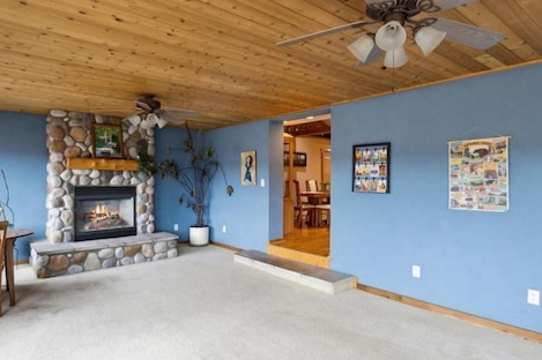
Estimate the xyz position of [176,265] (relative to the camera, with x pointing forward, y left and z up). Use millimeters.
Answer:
(5449, 1465, -1325)

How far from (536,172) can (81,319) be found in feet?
14.3

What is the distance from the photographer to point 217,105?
4.98 metres

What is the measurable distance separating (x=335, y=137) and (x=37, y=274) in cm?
441

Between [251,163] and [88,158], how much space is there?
8.81 ft

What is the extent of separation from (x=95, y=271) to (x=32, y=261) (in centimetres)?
99

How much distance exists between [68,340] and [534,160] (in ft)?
14.0

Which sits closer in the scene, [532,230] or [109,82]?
[532,230]

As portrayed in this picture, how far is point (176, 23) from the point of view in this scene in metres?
2.38

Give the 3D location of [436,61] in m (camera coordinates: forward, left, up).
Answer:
(3.13, -1.43, 1.03)

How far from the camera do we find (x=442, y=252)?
3740 mm

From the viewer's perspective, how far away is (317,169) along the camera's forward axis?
9585 mm

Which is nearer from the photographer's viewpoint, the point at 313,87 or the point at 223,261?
the point at 313,87

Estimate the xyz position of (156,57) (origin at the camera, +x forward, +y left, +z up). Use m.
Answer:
(3.02, 0.98, 1.05)

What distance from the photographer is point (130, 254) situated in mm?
5575

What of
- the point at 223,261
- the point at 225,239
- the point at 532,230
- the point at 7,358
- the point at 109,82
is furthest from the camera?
the point at 225,239

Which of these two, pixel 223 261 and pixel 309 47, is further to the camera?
pixel 223 261

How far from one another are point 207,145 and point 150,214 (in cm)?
187

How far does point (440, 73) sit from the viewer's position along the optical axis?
11.4 ft

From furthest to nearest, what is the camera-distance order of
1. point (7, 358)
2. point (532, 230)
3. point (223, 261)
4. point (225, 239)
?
point (225, 239), point (223, 261), point (532, 230), point (7, 358)

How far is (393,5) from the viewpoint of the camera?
5.78ft

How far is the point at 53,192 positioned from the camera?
549 cm

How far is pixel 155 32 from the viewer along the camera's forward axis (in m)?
2.52
